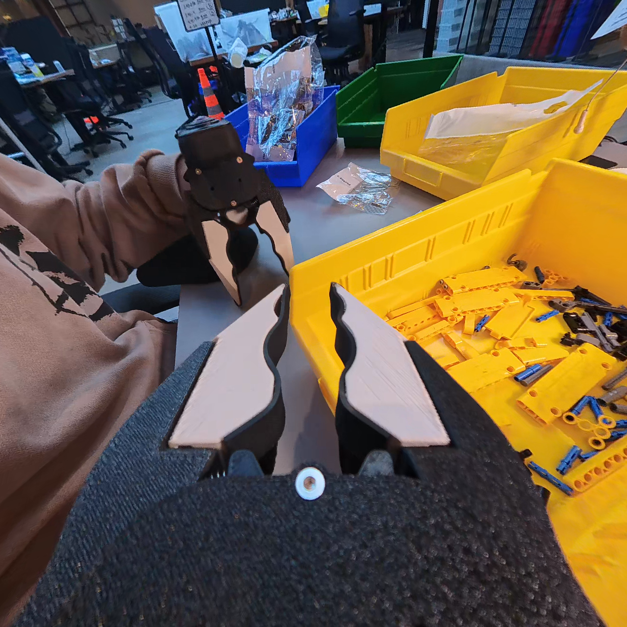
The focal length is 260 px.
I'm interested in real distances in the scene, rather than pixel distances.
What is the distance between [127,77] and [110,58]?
1.070 feet

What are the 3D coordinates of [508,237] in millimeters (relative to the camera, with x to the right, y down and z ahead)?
(215, -83, 290)

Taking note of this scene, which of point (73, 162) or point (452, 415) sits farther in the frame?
point (73, 162)

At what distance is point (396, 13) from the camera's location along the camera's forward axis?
125.53 inches

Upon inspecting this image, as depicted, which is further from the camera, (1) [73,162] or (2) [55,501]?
(1) [73,162]

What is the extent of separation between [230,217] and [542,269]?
0.355 metres

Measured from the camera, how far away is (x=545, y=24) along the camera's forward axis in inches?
131.93

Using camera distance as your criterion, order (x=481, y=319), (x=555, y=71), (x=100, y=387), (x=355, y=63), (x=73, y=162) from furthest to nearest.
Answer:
(x=355, y=63), (x=73, y=162), (x=555, y=71), (x=481, y=319), (x=100, y=387)

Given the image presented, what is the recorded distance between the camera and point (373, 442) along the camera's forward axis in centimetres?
6.8

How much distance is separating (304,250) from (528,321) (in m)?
0.277

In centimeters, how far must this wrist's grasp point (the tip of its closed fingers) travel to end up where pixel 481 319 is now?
20.0

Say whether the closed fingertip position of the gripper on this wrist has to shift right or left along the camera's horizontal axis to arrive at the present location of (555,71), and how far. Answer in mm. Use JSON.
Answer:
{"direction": "right", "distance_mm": 398}

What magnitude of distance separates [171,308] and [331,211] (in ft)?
1.038

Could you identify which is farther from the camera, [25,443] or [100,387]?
[100,387]

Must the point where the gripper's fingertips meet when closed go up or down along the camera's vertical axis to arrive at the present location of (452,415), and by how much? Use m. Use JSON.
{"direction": "down", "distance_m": 0.041}

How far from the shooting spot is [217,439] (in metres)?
0.063

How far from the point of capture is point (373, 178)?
494 millimetres

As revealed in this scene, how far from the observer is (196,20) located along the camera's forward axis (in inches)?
64.96

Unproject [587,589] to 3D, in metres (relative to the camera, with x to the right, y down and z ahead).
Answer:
(0.147, 0.148, 0.141)

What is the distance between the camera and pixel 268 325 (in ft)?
0.335

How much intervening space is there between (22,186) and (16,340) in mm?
216

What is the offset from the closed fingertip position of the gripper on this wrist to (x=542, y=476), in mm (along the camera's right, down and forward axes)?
(152, 123, 22)

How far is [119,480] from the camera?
56 mm

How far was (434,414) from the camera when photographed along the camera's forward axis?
69 mm

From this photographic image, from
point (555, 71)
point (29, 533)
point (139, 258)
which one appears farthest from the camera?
point (555, 71)

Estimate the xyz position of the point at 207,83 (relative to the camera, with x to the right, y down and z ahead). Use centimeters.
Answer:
(-87.5, -189.5, 216.6)

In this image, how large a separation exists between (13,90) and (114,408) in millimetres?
3913
